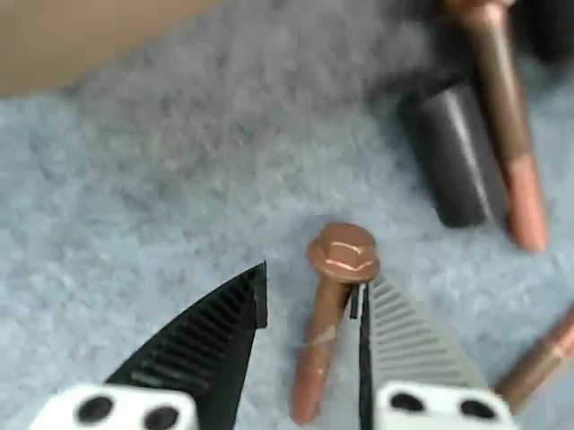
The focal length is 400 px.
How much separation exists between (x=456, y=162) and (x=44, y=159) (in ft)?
0.347

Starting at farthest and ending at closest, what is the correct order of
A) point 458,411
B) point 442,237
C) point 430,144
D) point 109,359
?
point 109,359
point 442,237
point 430,144
point 458,411

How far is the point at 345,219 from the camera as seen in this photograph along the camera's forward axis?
0.113 meters

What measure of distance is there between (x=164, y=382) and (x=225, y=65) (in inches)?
2.87

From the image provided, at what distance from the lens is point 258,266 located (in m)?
0.117

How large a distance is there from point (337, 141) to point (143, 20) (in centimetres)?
5.2

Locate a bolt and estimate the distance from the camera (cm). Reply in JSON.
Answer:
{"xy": [325, 336], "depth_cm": 12.0}

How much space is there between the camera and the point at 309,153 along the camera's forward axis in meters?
0.107

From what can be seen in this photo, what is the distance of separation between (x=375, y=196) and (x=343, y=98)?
2.7 centimetres

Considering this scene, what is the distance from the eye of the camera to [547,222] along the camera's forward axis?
0.110m

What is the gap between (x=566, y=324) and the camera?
0.392ft

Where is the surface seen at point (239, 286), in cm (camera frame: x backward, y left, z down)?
(-11.0, 1.3, 1.9)

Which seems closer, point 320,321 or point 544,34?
point 544,34

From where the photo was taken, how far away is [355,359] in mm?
130

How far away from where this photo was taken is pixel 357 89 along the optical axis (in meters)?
0.100

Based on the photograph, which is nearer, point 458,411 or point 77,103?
point 458,411

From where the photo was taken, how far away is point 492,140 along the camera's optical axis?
0.096 meters

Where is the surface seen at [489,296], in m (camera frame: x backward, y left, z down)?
(-0.120, -0.060, 0.024)
